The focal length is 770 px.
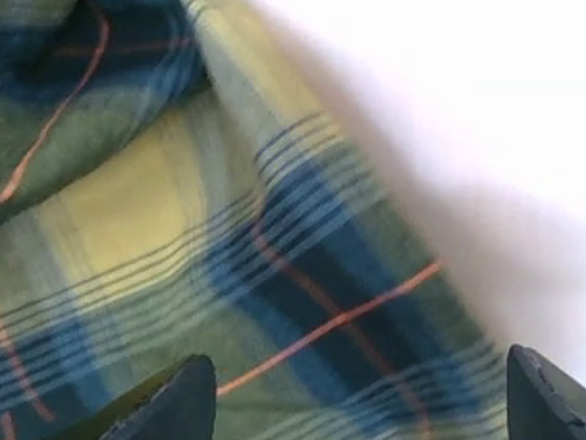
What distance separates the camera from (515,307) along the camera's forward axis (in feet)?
0.718

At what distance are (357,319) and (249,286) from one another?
0.033 m

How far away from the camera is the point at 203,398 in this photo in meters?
0.140

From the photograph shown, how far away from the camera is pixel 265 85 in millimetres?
206

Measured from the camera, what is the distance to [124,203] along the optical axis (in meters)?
0.231

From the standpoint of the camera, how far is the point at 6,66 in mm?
209

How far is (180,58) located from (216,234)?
0.161 feet

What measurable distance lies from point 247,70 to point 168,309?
0.075m

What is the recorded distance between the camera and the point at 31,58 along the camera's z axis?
216mm

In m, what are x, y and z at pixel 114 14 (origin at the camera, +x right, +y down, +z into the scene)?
(-0.049, -0.057, 0.224)

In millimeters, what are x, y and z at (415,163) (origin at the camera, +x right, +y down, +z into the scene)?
(36, -16, 222)

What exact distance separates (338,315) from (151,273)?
0.190 feet

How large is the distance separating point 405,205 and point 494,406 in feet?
0.211

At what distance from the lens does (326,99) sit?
22.5cm

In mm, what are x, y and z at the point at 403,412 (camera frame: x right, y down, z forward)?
(33, 57, 222)

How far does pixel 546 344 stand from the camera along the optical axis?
0.716 ft

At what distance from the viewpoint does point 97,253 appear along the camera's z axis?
0.236 meters

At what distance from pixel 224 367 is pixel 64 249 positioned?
2.35 inches
